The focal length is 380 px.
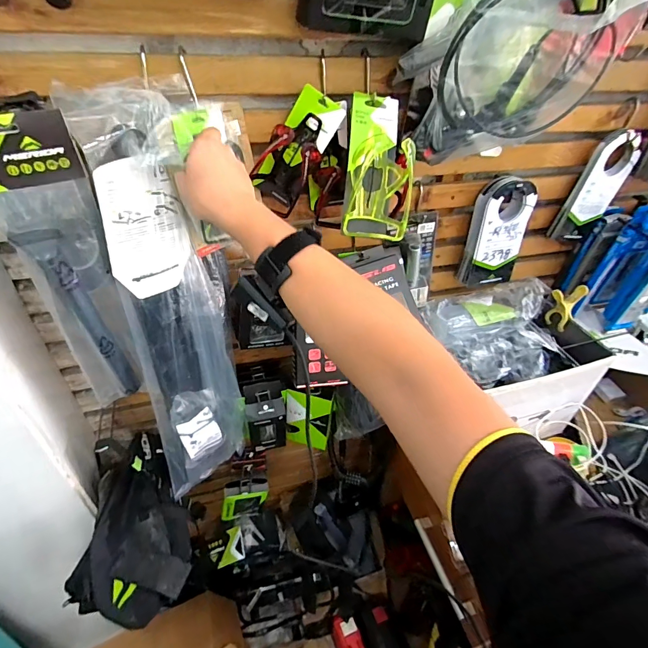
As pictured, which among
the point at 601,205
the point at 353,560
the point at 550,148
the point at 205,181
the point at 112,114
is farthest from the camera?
the point at 353,560

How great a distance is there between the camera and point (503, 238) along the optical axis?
749mm

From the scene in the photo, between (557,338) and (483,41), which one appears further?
(557,338)

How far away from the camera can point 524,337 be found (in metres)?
0.805

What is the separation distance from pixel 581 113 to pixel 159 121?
70.6 cm

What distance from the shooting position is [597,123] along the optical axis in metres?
0.699

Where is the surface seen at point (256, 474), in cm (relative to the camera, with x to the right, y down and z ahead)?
(-16.8, 36.6, 93.5)

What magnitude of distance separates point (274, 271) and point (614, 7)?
1.422 feet

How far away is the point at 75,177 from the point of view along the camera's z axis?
42.4 cm

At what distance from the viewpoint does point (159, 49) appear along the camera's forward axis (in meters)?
0.487

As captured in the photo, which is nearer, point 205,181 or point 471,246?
point 205,181

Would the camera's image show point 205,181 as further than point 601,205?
No

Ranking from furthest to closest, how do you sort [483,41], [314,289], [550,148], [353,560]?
[353,560] > [550,148] > [483,41] > [314,289]

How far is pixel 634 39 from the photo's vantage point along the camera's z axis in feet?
2.018

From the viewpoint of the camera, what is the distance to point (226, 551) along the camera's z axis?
1.075 meters

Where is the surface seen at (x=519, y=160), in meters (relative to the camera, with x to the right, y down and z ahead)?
(0.359, -0.304, 0.720)

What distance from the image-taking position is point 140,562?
2.183 ft

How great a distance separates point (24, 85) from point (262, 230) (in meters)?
0.361

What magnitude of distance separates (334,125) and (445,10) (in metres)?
0.199

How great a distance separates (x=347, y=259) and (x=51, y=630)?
1394mm

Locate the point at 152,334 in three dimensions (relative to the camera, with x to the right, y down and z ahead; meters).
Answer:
(-0.255, 0.015, 0.560)

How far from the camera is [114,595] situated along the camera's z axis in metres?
0.628

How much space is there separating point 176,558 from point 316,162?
690mm
